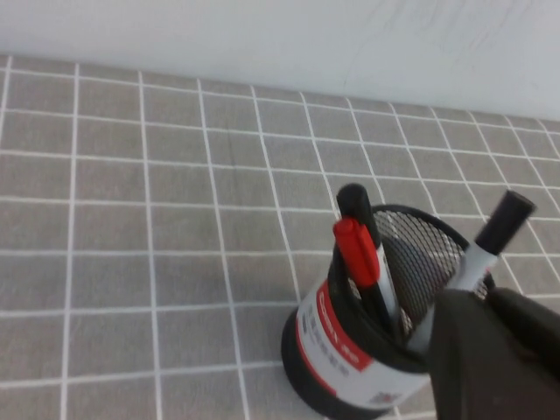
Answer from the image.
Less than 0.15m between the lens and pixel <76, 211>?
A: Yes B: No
B
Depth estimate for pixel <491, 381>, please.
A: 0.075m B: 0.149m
A
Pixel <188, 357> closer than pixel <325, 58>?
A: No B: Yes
B
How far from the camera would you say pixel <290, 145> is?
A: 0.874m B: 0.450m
B
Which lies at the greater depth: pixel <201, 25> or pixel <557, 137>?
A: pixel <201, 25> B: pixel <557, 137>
B
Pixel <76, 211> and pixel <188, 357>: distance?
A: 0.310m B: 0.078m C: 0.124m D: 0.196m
C
